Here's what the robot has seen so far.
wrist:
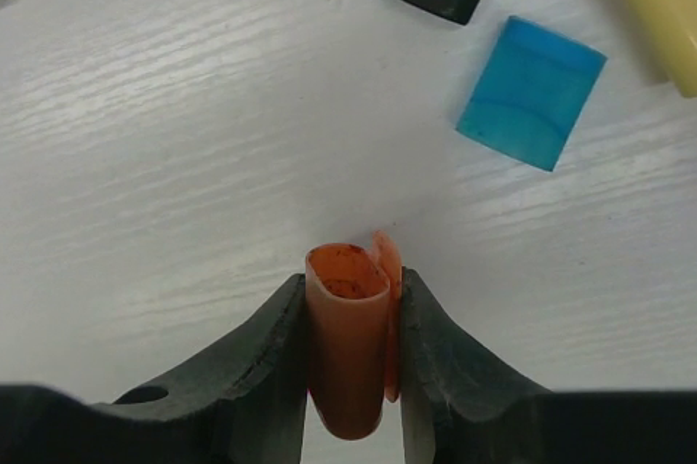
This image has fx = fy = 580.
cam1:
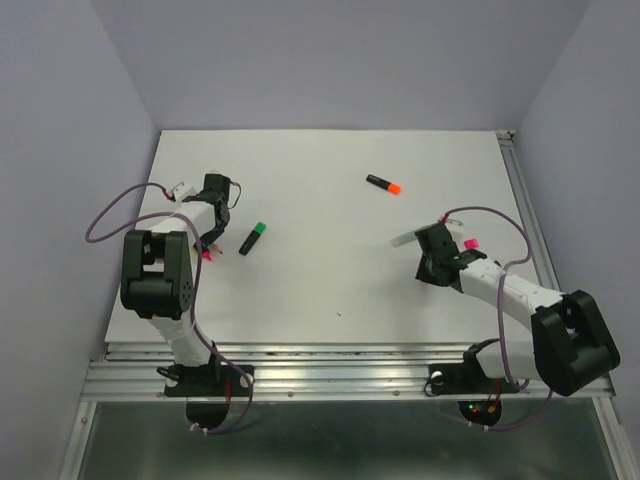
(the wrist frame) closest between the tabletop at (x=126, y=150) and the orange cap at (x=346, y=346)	the orange cap
